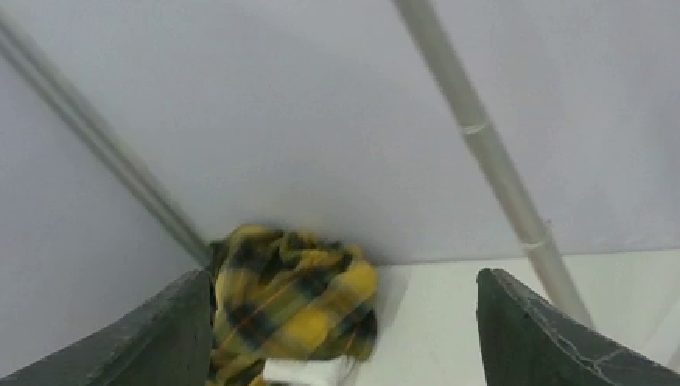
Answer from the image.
Q: Which one is farther, camera-wise: pixel x=195, y=226 or pixel x=655, y=299?
A: Looks like pixel x=195, y=226.
Q: How far is pixel x=129, y=179 from me, looking through this camera (centimetres)?
A: Roughly 104.1 centimeters from the viewpoint.
Q: If I'm looking through this camera, how far away is pixel x=592, y=282 (centimetres)?
A: Roughly 77.2 centimeters from the viewpoint.
Q: Could you tell me how far apart pixel x=129, y=179 and pixel x=592, y=282 really are (centimetres)?
A: I'd say 68.3 centimeters.
Q: What distance separates pixel x=148, y=168 from the camera (centimetres)?
A: Somewhere near 104.8 centimeters.
Q: Please give distance of pixel x=655, y=299 from pixel x=148, y=168. Measure in centimetres.
A: ~73.5 centimeters
Q: Pixel x=39, y=13: less than 160 centimeters from camera? Answer yes or no.
A: Yes
